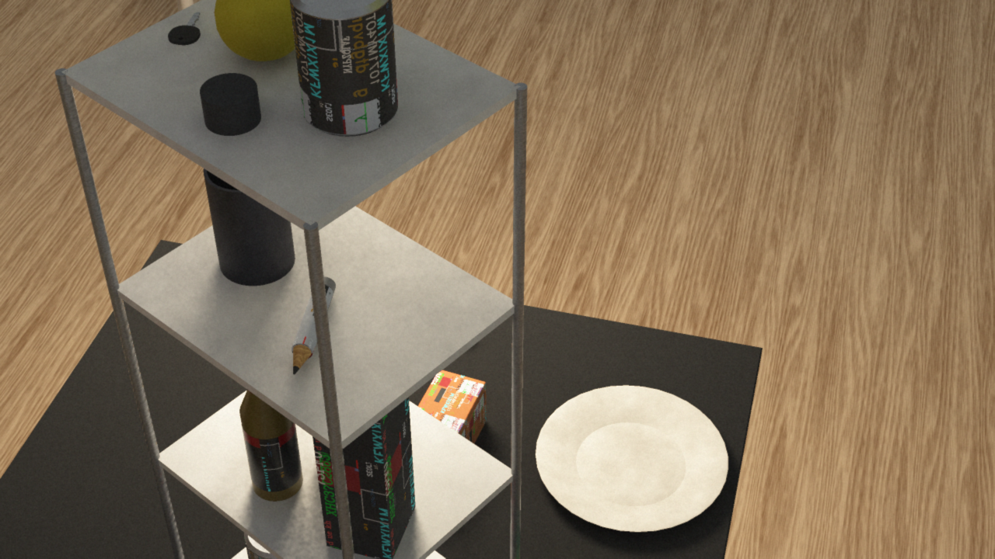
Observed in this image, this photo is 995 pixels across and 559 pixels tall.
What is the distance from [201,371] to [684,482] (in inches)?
25.49

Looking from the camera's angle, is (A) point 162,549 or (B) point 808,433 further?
(B) point 808,433

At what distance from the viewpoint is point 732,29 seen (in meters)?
3.872

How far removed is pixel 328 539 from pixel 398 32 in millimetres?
495

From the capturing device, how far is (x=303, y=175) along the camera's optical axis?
106.0 cm

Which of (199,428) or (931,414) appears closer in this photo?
(199,428)

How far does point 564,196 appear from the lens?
3344mm

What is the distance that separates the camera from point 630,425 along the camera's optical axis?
1.829 metres

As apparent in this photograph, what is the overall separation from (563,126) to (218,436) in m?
2.165

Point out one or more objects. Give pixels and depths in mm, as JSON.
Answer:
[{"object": "cylinder", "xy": [230, 104], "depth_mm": 1079}, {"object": "marker", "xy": [307, 330], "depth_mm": 1250}]

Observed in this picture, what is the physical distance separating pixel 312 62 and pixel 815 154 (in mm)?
2573

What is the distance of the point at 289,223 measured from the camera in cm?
131.1

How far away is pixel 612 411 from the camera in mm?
1840

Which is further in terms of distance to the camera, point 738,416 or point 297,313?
point 738,416

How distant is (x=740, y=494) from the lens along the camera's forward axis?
8.822 ft

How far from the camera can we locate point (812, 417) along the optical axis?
2832 mm

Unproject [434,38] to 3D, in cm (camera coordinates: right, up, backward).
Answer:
(-16.8, 64.1, -383.9)

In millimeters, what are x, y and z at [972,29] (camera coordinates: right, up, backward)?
(1274, 672, -3871)
